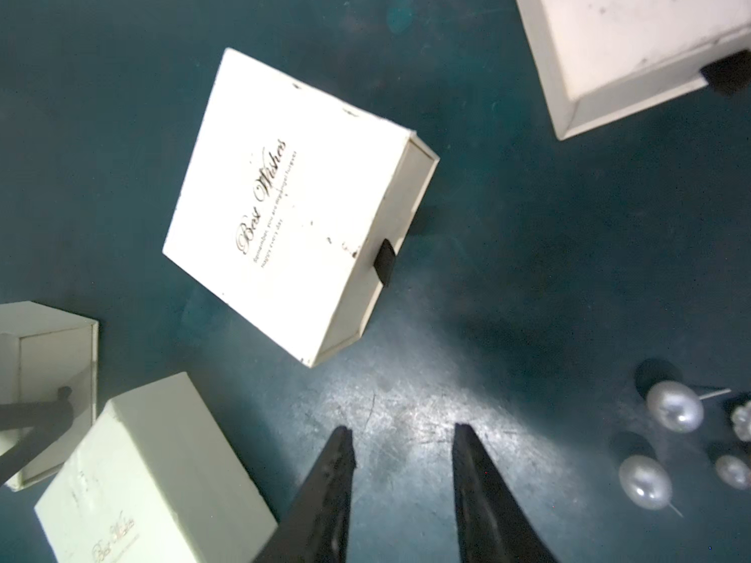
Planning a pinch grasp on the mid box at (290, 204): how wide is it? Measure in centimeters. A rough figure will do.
Around 8 centimeters, I'd say.
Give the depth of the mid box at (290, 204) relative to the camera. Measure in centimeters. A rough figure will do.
I'd estimate 11 centimeters.
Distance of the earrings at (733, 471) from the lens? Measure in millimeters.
About 102 millimeters.
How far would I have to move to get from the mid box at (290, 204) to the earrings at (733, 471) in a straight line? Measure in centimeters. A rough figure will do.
~16 centimeters
